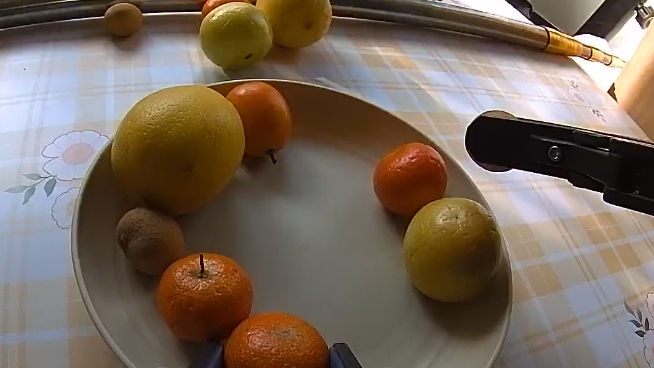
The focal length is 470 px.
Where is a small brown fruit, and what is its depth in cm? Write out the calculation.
Location: (152, 241)
Edges: (126, 254), (175, 221)
Size in the image = √((175 − 126)² + (254 − 221)²) = 59 px
Real size ≈ 2.4 cm
Depth = focal length × real size / size in the image = 470 × 2.4 / 59 = 19.1 cm
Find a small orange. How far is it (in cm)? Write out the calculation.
Location: (204, 298)
Edges: (156, 297), (252, 297)
Size in the image = 252 − 156 = 96 px
Real size ≈ 3.5 cm
Depth = focal length × real size / size in the image = 470 × 3.5 / 96 = 17.1 cm
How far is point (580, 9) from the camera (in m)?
0.966
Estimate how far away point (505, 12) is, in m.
0.516
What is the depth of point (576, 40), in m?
0.459
